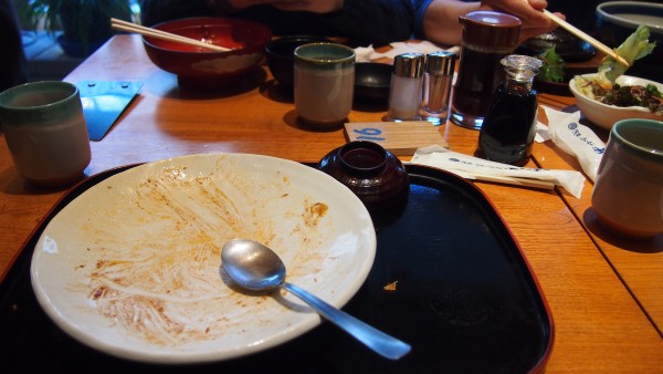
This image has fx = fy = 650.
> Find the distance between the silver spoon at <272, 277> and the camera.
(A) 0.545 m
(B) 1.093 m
(A) 0.545 m
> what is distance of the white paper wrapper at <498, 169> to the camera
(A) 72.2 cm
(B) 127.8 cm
(A) 72.2 cm
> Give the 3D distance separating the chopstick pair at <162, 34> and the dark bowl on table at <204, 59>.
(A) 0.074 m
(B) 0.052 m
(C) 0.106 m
(A) 0.074 m
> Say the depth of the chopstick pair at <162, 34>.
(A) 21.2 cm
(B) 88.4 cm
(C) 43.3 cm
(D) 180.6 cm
(B) 88.4 cm
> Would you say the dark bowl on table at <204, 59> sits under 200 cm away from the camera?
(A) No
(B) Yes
(B) Yes
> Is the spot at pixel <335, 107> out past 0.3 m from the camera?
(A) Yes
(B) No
(A) Yes
